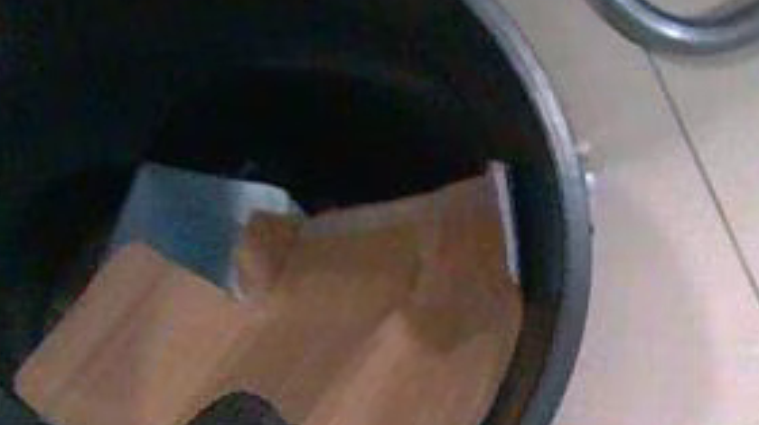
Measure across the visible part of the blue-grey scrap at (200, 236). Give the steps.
True size ≈ 5.2 cm
Edge pixels: (190, 272), (219, 176)
Size in the image = √((219 − 190)² + (272 − 176)²) = 100 px
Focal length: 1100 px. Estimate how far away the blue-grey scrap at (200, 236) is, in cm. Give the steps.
Distance = focal length × true size / size in the image = 1100 × 5.2 / 100 = 57.2 cm
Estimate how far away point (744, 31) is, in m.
0.66
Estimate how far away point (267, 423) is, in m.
0.10
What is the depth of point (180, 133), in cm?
54.0
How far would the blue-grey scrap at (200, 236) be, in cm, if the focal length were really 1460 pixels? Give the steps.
Distance = focal length × true size / size in the image = 1460 × 5.2 / 100 = 75.9 cm
